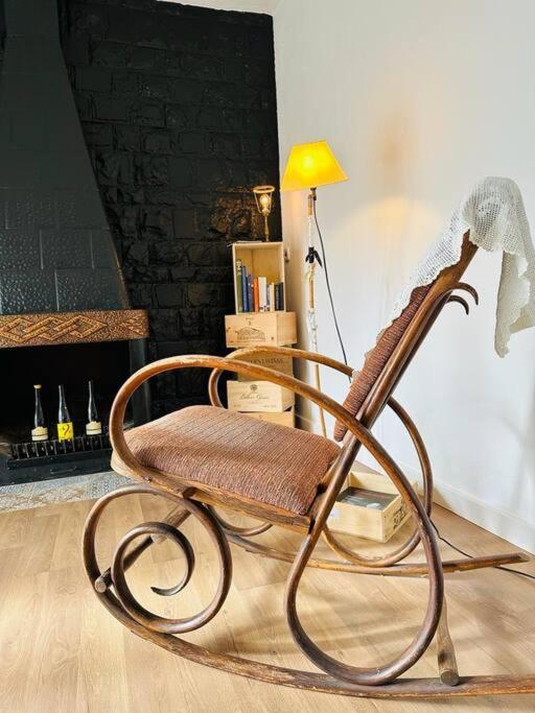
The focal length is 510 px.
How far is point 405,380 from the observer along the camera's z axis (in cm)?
224

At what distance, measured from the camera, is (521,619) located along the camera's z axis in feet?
4.33

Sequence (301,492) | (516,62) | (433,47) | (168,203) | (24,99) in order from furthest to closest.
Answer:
(168,203) > (24,99) > (433,47) > (516,62) > (301,492)

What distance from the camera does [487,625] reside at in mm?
1298

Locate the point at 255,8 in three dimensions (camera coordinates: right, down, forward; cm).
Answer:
(-8, -221, 324)

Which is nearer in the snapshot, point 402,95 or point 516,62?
point 516,62

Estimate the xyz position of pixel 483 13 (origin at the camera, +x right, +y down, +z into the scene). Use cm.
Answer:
(71, -114, 169)

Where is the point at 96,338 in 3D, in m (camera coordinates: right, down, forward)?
(-0.87, -0.09, 2.60)

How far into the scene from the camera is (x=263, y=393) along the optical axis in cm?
289

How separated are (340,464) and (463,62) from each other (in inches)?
60.8

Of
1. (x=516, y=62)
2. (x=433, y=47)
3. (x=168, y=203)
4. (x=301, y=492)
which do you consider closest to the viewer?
(x=301, y=492)

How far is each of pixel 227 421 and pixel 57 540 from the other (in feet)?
3.07

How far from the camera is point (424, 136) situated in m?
2.03

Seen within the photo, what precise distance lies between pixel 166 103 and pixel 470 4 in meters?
1.94

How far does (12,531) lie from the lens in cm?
197

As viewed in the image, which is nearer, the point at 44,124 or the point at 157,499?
the point at 157,499

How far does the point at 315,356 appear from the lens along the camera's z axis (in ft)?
5.13

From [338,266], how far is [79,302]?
1.37m

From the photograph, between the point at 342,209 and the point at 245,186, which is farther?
the point at 245,186

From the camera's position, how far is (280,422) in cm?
294

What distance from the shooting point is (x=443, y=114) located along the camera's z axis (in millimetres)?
1922

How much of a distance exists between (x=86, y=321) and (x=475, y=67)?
200 centimetres

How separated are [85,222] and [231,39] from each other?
1.60 m
